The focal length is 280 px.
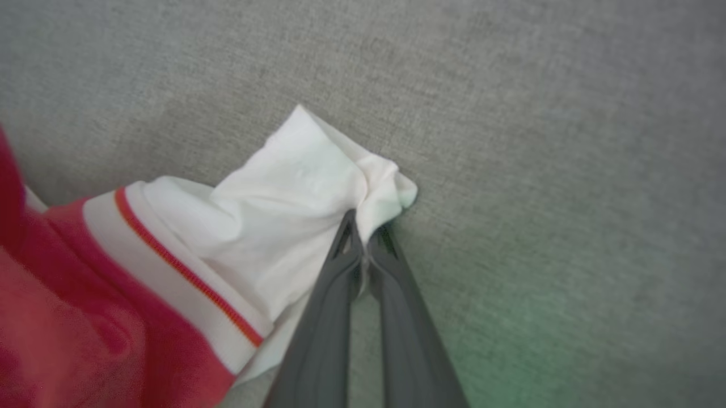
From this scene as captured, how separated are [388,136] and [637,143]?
0.248 feet

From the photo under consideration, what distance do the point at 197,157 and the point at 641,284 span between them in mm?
152

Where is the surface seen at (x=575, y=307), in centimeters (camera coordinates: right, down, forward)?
(6.5, 3.3, 8.2)

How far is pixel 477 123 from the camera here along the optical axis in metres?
0.09

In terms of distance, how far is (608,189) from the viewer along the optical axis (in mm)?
81

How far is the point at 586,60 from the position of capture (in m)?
0.08

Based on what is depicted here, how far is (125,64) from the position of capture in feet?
0.35

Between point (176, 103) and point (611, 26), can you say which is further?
point (176, 103)

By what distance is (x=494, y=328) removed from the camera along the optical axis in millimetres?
86

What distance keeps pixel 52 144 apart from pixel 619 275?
22.1 cm

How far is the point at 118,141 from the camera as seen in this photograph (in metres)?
0.11

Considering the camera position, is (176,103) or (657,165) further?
(176,103)

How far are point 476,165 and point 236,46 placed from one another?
9.5cm

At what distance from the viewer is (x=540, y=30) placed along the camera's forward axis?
8.5 centimetres

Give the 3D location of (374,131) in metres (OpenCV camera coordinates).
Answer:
(0.004, -0.023, 0.091)

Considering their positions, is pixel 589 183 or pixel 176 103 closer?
pixel 589 183

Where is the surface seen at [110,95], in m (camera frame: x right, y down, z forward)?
(-0.103, -0.043, 0.109)

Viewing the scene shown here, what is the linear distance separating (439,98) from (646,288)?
0.09 metres

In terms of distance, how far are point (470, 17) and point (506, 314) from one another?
0.10 m

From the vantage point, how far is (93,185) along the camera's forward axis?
110 mm

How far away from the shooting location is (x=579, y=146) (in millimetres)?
83
